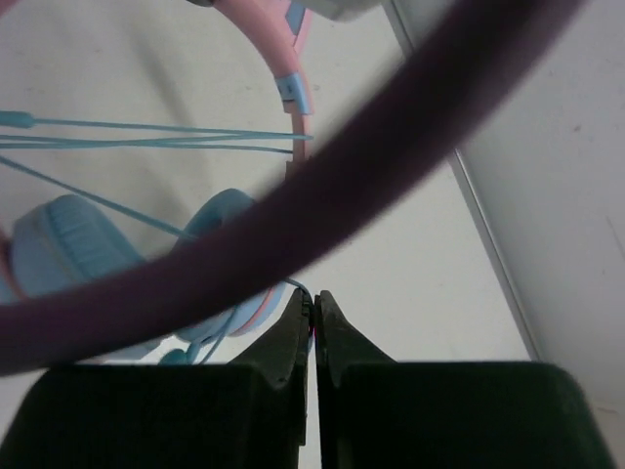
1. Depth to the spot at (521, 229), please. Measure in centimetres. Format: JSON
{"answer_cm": 58.5}
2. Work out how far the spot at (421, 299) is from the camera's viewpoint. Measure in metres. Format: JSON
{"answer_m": 0.501}
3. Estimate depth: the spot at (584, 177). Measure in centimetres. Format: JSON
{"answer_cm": 48.6}
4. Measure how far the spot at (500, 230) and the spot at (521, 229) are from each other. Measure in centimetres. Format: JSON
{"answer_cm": 3.3}
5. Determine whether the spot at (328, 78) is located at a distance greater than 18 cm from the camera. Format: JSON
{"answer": true}
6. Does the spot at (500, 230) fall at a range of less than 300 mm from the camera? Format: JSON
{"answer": false}
